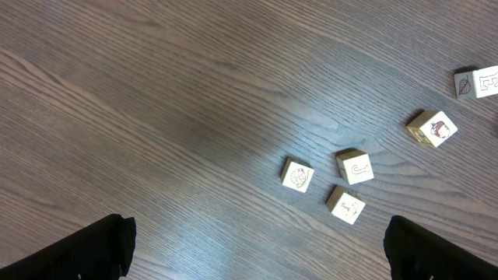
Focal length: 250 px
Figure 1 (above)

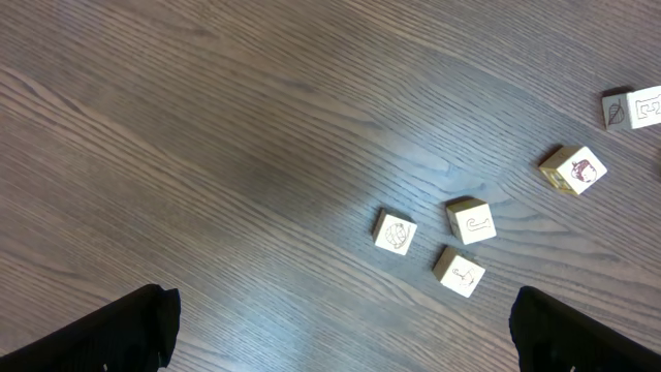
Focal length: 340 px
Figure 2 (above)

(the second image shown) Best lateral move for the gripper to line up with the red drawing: right.
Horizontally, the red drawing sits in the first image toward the right.
